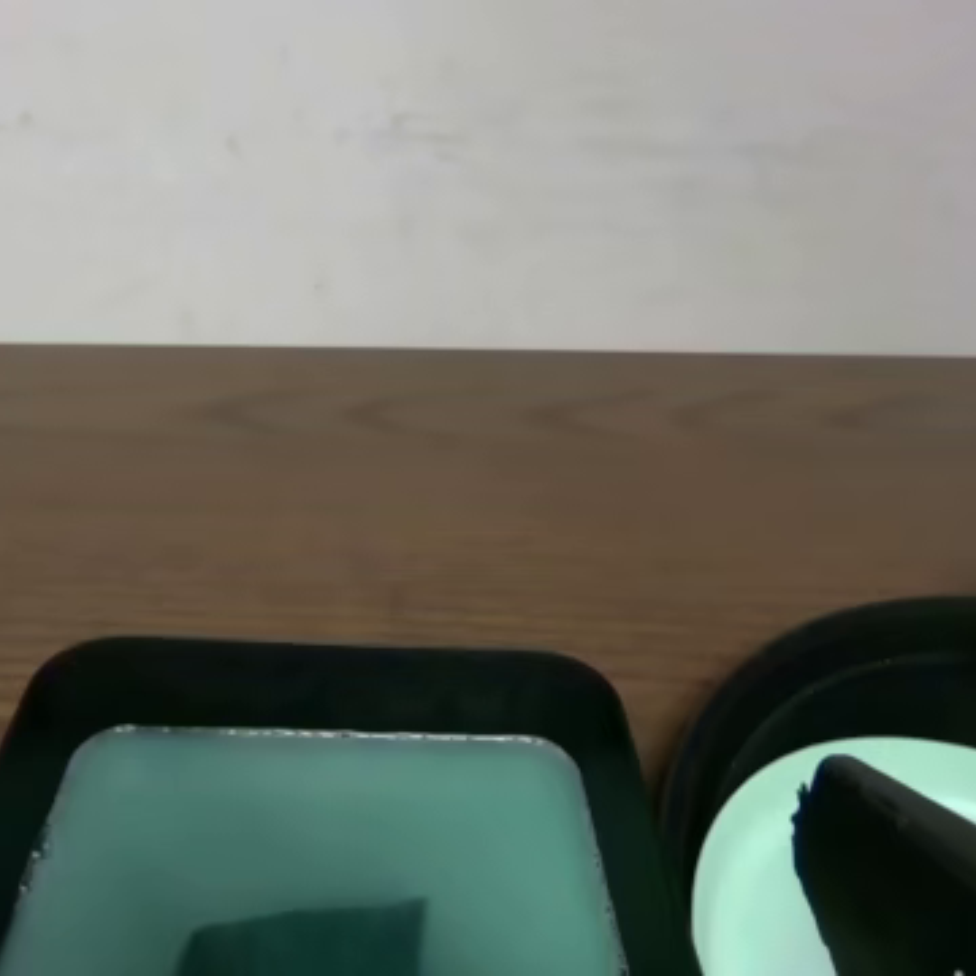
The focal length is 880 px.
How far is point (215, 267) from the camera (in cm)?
58.9
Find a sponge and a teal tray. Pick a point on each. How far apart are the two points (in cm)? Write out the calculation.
Sponge: pixel (305, 939), depth ≈ 23.9 cm
Teal tray: pixel (329, 687), depth ≈ 30.7 cm
Gap in the image plane ≈ 5.4 cm
Depth gap = 30.7 - 23.9 = 6.8 cm
Distance = √(gap in the image plane² + depth gap²) = √(5.4² + 6.8²) = 8.7 cm
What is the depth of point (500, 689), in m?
0.310
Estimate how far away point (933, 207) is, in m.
0.613
